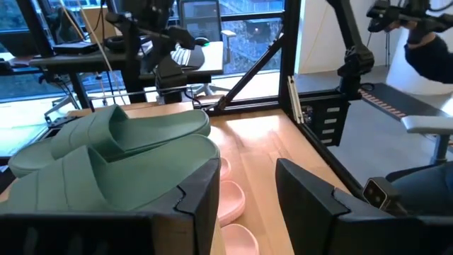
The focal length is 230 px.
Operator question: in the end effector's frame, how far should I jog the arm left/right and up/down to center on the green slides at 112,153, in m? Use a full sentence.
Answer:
In the gripper frame, pointing the fingers straight at the green slides at 112,153 calls for a shift of 0.161 metres left and 0.074 metres down.
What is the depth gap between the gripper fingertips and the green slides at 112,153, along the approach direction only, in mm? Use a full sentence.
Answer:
The fingertips would draw even with the green slides at 112,153 after a forward move of 171 millimetres.
